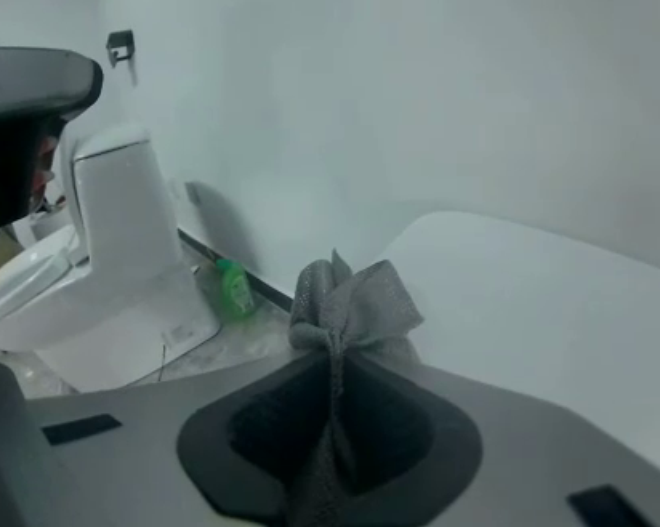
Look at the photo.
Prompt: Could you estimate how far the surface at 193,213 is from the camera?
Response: Around 100.6 cm.

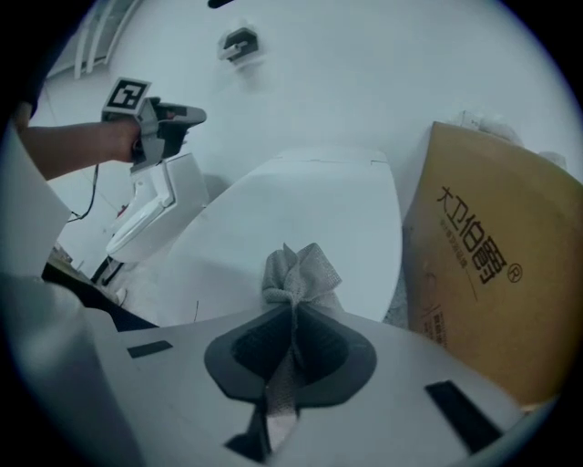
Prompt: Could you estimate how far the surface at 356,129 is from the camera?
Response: Around 48.3 cm.

